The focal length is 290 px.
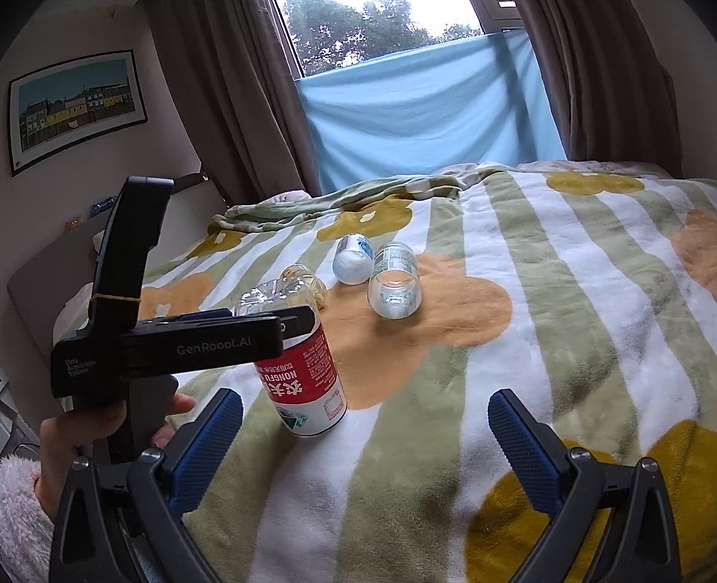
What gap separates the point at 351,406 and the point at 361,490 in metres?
0.089

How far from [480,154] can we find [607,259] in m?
0.942

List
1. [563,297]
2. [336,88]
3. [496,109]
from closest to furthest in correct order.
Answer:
[563,297] → [496,109] → [336,88]

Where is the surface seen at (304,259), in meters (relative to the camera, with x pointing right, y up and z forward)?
(-0.115, 0.068, 0.618)

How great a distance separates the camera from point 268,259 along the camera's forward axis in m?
0.672

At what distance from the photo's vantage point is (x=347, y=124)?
3.767ft

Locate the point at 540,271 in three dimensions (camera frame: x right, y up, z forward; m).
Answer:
(0.231, 0.028, 0.322)

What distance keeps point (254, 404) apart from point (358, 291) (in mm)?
223

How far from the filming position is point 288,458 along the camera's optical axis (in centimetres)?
20.6

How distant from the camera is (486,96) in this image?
915 mm

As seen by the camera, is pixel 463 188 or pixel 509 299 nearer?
pixel 509 299

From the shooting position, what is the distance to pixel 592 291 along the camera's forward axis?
24.9 centimetres

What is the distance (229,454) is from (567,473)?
0.852 feet

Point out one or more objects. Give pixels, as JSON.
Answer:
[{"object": "fluffy white sleeve", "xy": [10, 508]}]

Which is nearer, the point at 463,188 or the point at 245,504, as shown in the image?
the point at 245,504

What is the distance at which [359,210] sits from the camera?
0.814 m

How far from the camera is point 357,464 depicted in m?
0.184

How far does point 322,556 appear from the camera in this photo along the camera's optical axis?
5.08 inches
